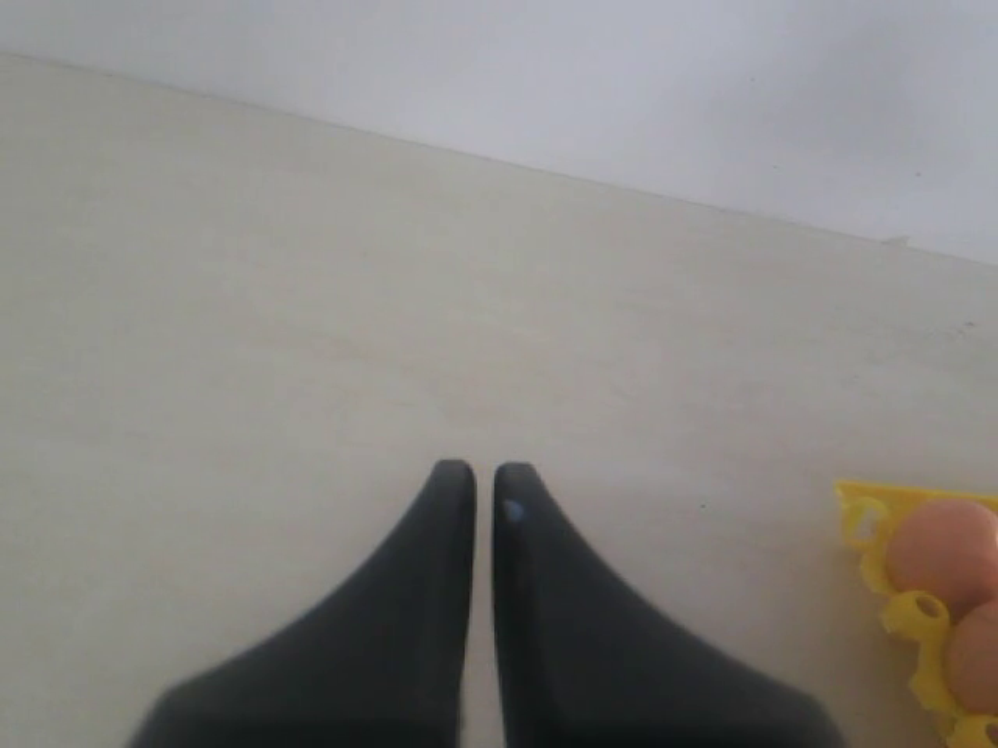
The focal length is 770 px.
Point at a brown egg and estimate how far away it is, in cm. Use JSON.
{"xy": [944, 546], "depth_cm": 30.3}
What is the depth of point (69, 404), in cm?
35.6
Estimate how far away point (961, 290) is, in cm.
61.1
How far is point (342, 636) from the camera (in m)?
0.07
